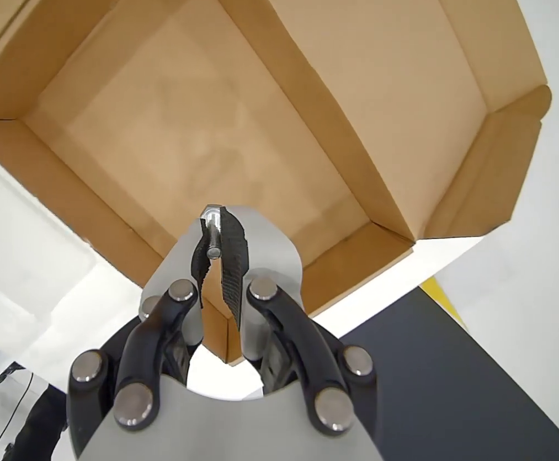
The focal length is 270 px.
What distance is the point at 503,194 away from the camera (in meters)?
0.240

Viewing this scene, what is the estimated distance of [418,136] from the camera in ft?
0.778

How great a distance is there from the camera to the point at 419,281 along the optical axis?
35.5cm

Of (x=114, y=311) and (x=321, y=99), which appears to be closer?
(x=321, y=99)

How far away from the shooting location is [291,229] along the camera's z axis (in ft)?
0.962

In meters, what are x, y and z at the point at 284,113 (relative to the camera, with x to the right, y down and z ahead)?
(0.003, -0.109, 0.246)

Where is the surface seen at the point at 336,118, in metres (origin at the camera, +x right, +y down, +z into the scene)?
(0.041, -0.085, 0.205)

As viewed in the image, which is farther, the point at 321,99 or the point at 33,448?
the point at 33,448

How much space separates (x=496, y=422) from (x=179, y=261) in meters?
0.839

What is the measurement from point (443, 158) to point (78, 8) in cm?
32.7

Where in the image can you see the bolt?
(212,244)

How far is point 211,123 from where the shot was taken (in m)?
0.238

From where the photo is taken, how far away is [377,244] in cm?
27.8

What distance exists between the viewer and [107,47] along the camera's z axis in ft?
0.651

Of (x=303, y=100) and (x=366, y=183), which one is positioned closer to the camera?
(x=303, y=100)

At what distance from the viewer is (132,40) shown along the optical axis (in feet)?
0.658

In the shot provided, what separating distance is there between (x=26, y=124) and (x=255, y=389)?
1.382ft

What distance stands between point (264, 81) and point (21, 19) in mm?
178
